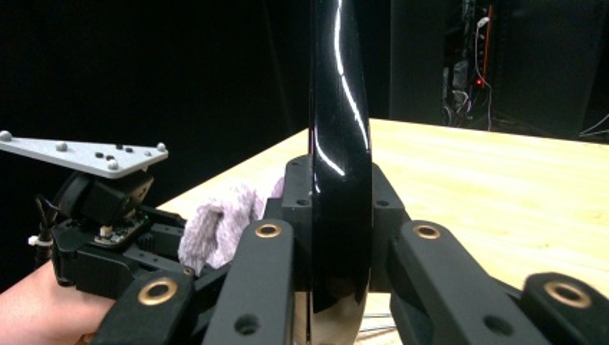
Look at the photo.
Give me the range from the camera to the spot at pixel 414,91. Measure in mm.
about 1410 millimetres
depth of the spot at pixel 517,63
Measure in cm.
about 152.6 centimetres
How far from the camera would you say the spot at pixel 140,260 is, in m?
about 0.197 metres
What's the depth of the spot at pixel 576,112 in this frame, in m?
about 1.290 metres
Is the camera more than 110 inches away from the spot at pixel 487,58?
no
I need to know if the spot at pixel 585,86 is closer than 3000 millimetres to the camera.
yes
